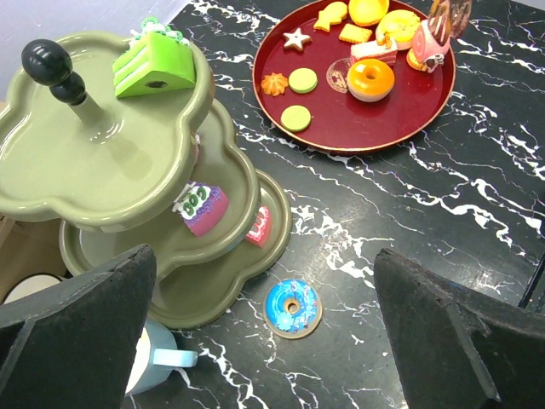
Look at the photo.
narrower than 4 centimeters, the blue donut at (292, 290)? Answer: No.
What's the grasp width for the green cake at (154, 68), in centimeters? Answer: 4.7 centimeters.
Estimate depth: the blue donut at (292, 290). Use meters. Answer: 0.442 meters.
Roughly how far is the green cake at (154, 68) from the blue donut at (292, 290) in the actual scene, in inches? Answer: 11.4 inches.
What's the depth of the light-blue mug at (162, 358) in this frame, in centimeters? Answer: 36.2 centimeters.
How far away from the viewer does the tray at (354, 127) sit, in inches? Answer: 21.4 inches.
